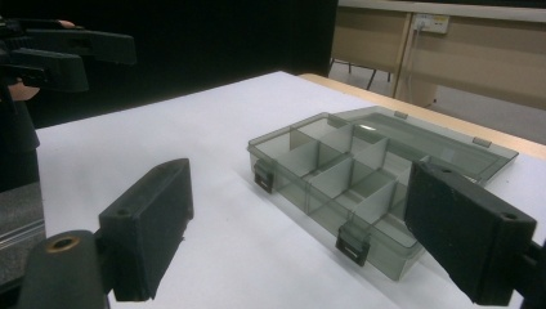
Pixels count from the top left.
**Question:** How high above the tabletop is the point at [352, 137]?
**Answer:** It's 2.2 centimeters up.

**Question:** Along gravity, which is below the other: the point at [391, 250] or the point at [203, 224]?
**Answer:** The point at [203, 224] is lower.

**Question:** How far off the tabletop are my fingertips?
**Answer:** I'd estimate 13.2 centimeters.

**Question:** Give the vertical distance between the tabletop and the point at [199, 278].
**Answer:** It's 0.0 centimeters up.

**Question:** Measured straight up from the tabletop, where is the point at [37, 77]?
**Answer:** Its height is 14.3 centimeters.

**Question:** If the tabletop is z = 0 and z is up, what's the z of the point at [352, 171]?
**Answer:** Its height is 2.7 centimeters.

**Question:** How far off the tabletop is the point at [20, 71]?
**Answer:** Its height is 14.8 centimeters.

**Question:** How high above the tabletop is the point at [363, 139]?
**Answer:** Its height is 2.4 centimeters.

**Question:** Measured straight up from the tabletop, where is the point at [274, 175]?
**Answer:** It's 2.5 centimeters up.

